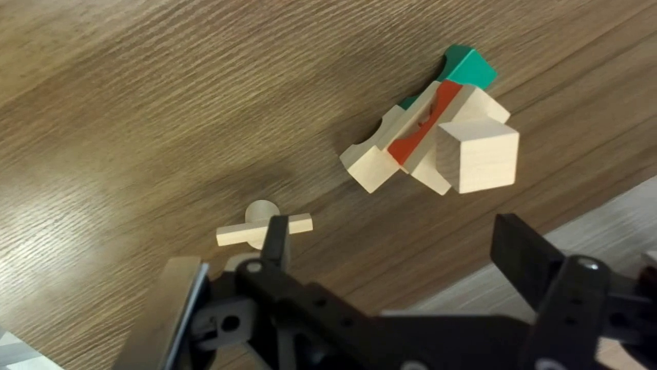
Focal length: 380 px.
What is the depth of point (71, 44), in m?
0.243
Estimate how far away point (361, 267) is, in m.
0.361
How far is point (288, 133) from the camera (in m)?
0.293
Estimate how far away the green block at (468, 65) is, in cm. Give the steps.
True span ~ 3.4 cm
Edge pixels: (446, 62), (494, 70)
Span in the image = sqrt((494 - 446)**2 + (70 - 62)**2) = 49 px
Depth = focal length * true span / span in the image = 380 * 3.4 / 49 = 26.4 cm
